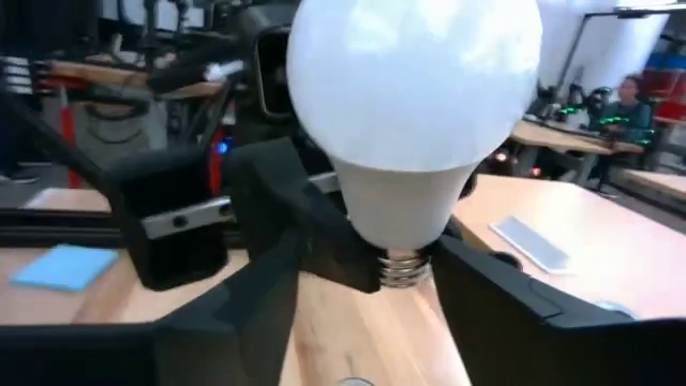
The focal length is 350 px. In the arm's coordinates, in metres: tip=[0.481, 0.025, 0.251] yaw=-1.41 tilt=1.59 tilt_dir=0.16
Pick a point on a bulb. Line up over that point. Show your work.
Bulb: at (412, 119)
Spot straight below the gripper: (375, 249)
Gap right in the picture ≈ -0.004 m
Gap up in the picture ≈ -0.025 m (measured parallel to the ground, though from here the point appears above the landing spot)
Picture right, in the arm's axes = (cos(yaw), sin(yaw)) = (cos(-1.41), sin(-1.41)) = (0.160, -0.987)
Picture up, in the arm's axes = (-sin(yaw), cos(yaw)) = (0.987, 0.160)
Move = gap right × picture right + gap up × picture up = -0.004 × (0.160, -0.987) + (-0.025) × (0.987, 0.160) = (-0.025, 0.000) m
Target = tip + move = (0.481, 0.025) + (-0.025, 0.000) = (0.456, 0.025) m
Distance to move = √((-0.025)² + 0.000²) = 0.025 m
Lined up already (within 0.02 m)? 0.025 ≥ 0.02, so no
